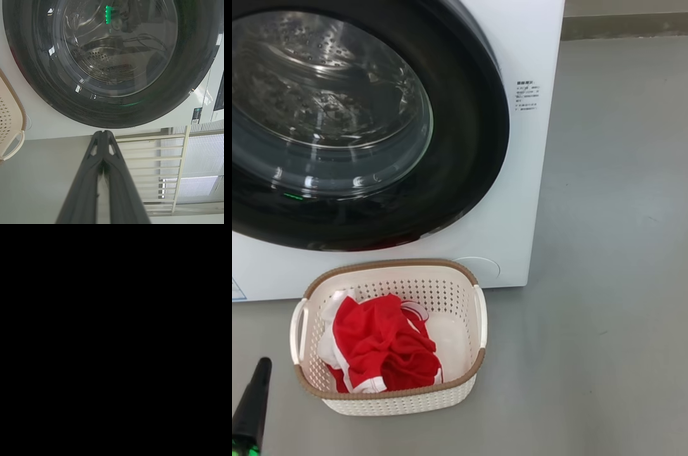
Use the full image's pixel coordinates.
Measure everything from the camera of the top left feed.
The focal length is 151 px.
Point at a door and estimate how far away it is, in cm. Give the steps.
Location: (39, 86)
Endpoints: (17, 64), (211, 64)
Apparent size = 211 - 17 = 194 px
Physical size: about 45.6 cm
Distance = focal length * physical size / apparent size = 151 * 45.6 / 194 = 35.5 cm
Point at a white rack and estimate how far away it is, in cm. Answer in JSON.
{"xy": [151, 158], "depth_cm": 177.6}
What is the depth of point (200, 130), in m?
1.692
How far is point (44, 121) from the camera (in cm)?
51.3
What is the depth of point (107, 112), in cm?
43.1
